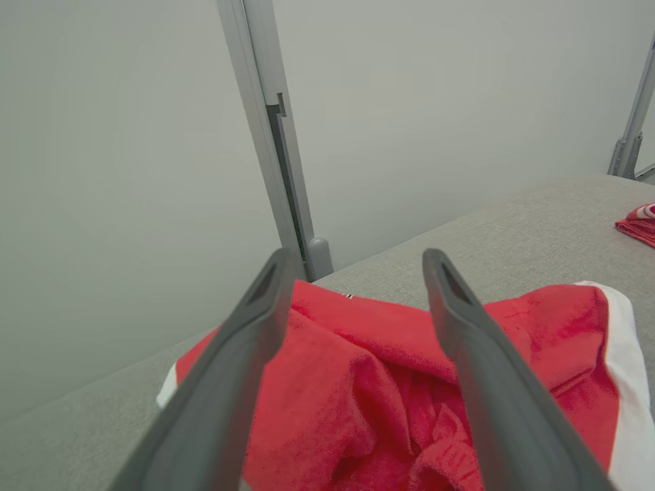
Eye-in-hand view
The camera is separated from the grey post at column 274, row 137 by 53.4cm.
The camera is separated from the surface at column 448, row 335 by 8.0cm.
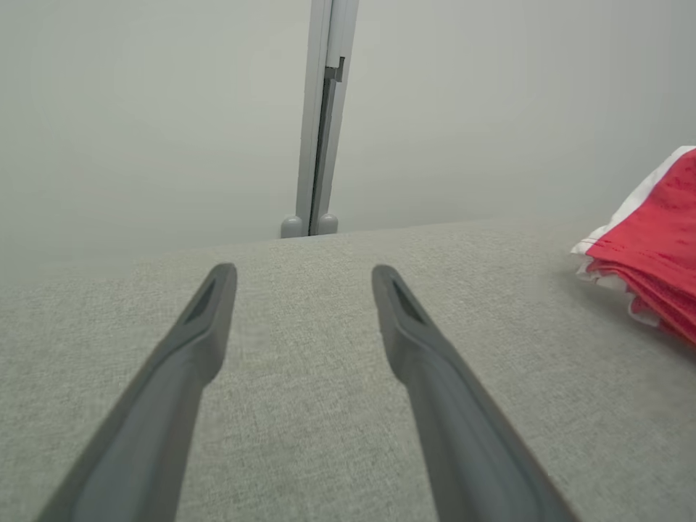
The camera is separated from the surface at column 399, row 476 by 15.5cm.
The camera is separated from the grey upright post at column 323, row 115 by 57.1cm.
